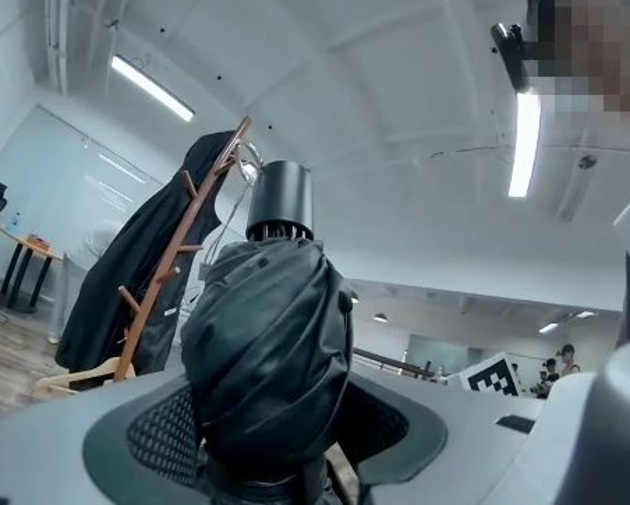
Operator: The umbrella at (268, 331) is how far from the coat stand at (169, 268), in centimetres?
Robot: It comes to 60.6 centimetres.
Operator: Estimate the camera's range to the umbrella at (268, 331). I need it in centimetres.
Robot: Estimated at 8.1 centimetres.
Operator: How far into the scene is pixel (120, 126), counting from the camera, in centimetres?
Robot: It's 217.4 centimetres away.
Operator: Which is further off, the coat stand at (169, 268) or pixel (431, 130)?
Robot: It would be pixel (431, 130).
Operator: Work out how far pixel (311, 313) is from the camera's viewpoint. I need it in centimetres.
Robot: I'd say 9.1 centimetres.
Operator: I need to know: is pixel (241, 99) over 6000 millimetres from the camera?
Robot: no
